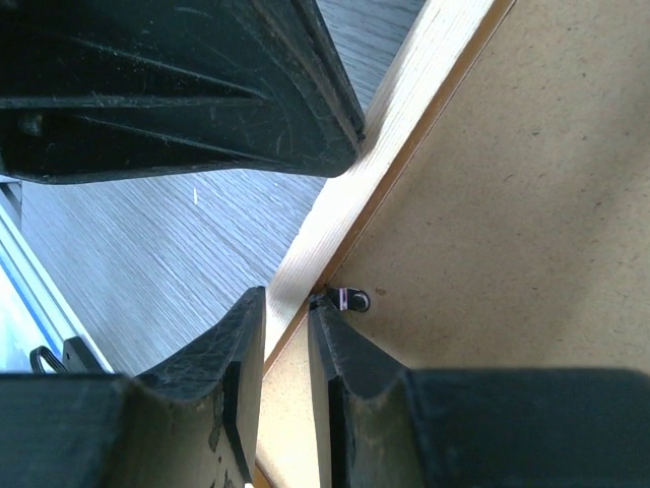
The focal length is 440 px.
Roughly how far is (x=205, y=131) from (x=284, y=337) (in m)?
0.091

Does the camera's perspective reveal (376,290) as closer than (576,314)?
No

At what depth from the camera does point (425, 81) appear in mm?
108

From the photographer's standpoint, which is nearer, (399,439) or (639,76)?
(399,439)

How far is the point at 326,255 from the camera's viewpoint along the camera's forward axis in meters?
0.140

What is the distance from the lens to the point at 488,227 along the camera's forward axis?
4.46 inches

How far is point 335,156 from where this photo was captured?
11.1 centimetres

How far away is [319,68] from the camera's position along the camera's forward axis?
88 millimetres

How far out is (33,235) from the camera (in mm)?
356

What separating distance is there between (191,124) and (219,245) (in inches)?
4.29

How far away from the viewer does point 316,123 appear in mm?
97

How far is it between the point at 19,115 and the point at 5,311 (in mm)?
475

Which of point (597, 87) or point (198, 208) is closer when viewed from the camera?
point (597, 87)

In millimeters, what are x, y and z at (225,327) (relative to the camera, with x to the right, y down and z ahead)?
(-24, 20, 105)

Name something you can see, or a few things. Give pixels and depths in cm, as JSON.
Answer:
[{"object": "small black metal clip", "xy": [351, 301], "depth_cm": 14.3}]

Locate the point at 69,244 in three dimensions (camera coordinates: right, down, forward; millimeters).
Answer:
(-188, 0, 309)

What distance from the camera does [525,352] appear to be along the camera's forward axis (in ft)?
0.371
